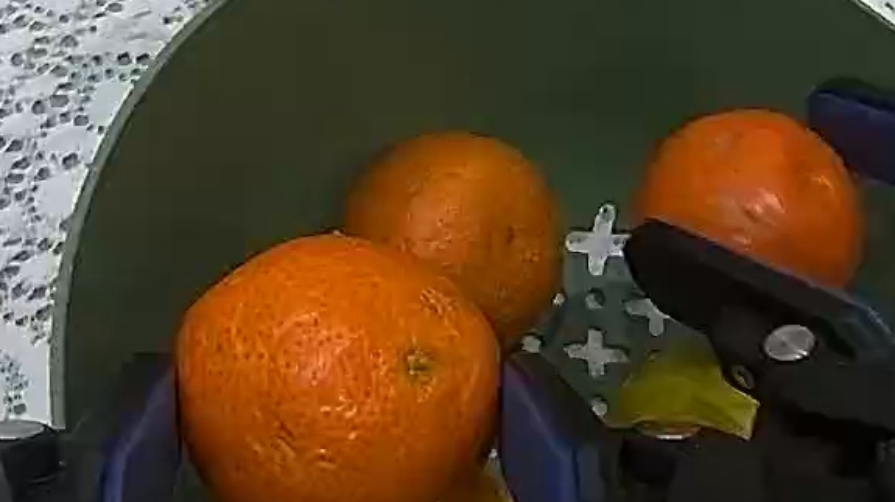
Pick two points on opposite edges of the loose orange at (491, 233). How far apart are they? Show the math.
Real size ≈ 4.4 cm
Endpoints: (381, 155), (559, 281)
Size in pixels = √((559 - 381)² + (281 - 155)²) = 218 px
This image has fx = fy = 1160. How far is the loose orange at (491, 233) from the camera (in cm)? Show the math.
Distance from the camera = focal length · real size / size in pixels = 1160 · 4.4 / 218 = 23.4 cm
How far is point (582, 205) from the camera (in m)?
0.27
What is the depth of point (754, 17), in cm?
23.2
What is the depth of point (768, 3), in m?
0.23
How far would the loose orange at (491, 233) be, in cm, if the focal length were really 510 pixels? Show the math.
Distance from the camera = focal length · real size / size in pixels = 510 · 4.4 / 218 = 10.3 cm
